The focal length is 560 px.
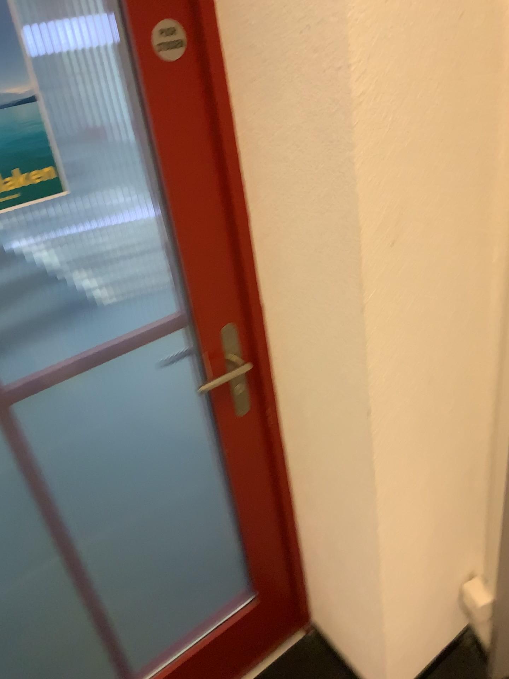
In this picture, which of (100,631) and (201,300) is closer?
(201,300)

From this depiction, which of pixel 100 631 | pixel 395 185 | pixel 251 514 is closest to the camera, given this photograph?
pixel 395 185

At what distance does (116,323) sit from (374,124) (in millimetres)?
934

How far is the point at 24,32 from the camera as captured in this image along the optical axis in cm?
81

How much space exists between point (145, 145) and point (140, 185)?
0.42 m

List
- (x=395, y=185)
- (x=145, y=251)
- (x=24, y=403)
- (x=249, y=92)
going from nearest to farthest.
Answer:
(x=395, y=185) < (x=249, y=92) < (x=24, y=403) < (x=145, y=251)

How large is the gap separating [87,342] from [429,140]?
0.90 metres

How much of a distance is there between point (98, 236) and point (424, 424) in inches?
56.8

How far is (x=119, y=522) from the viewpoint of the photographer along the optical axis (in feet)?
3.97

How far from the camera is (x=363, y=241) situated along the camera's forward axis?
0.83 meters

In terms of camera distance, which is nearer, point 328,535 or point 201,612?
point 328,535

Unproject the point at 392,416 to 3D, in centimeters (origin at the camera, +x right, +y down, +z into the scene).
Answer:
(25, 15, 103)

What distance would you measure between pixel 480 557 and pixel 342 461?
0.60 metres

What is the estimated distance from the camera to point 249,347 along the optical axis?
1204mm

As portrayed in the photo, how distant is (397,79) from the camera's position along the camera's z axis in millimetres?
768

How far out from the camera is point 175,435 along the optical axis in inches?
48.8

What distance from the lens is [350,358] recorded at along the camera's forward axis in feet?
3.13

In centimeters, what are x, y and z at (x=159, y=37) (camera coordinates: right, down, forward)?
(-15, -46, 89)

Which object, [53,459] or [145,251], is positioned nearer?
[53,459]

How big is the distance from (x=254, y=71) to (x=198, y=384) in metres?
0.61

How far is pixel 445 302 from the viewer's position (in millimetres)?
1019

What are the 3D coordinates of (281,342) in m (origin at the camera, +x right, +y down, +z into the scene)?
(0.06, 0.02, 1.14)

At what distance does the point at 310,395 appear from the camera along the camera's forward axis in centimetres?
113
